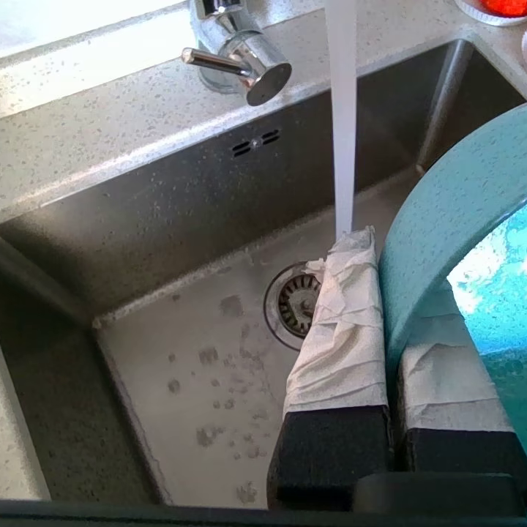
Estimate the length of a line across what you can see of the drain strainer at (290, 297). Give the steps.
Actual size ~ 10.4 cm
Edge pixels: (280, 341), (299, 263)
Apparent size = sqrt((299 - 280)**2 + (341 - 263)**2) = 80 px
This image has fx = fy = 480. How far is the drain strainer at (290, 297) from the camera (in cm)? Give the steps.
Distance = focal length * actual size / apparent size = 480 * 10.4 / 80 = 62.4 cm
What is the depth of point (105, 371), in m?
0.520
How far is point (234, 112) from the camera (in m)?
0.432
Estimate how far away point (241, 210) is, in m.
0.539
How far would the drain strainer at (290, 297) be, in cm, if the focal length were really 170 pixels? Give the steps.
Distance = focal length * actual size / apparent size = 170 * 10.4 / 80 = 22.1 cm
